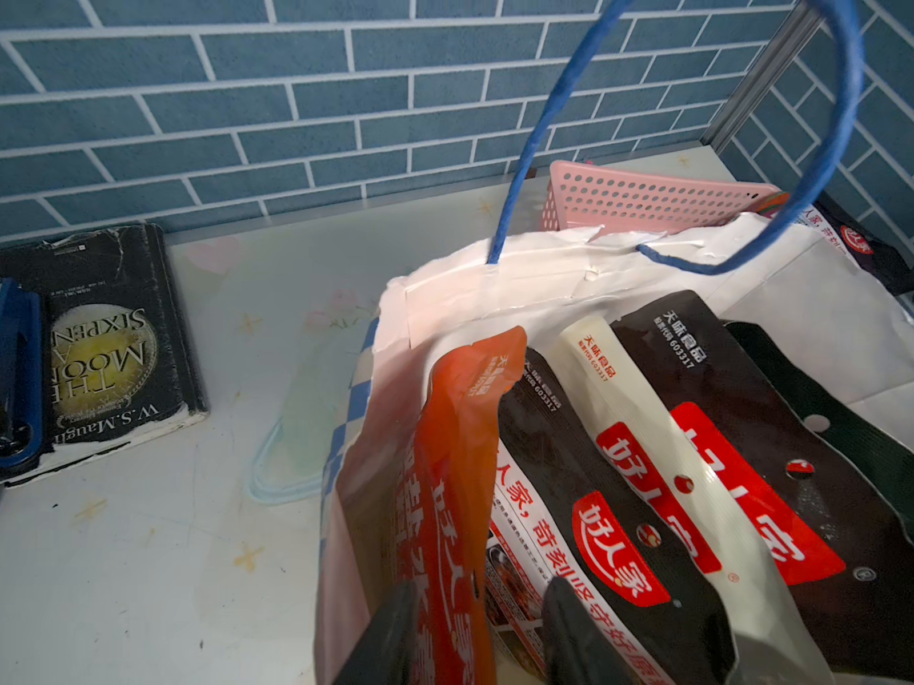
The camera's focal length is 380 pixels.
The gripper's remaining advance to be level with the worn black book at (x=124, y=391) is 23.3 cm.
To line up with the worn black book at (x=124, y=391), the gripper must shift left.
